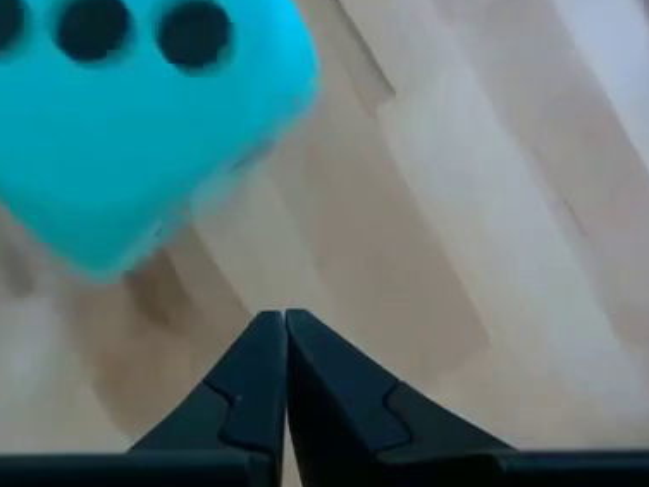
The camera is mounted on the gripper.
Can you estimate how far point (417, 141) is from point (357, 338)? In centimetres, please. 7.7
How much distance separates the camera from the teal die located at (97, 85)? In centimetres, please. 11.7
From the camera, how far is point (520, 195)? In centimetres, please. 22.6
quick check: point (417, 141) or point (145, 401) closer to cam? point (145, 401)
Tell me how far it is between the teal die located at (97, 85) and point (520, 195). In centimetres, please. 16.5
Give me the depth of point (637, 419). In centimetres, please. 22.9
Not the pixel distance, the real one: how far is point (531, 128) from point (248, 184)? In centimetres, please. 11.2
